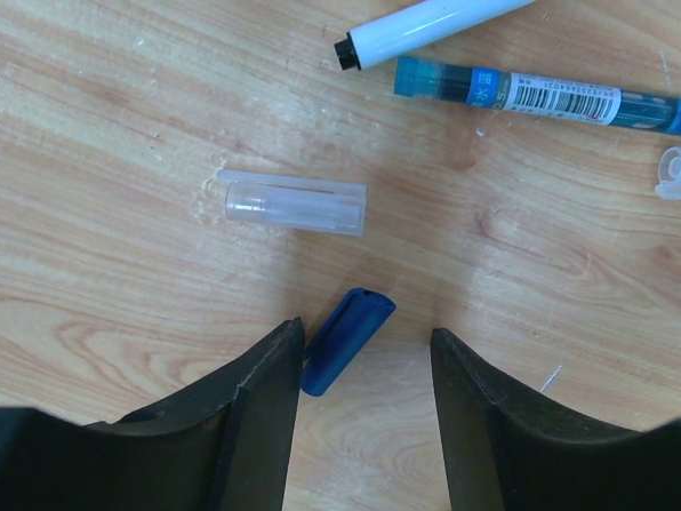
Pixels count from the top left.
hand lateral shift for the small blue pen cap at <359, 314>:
0.2 cm to the left
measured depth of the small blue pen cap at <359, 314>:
14.3 cm
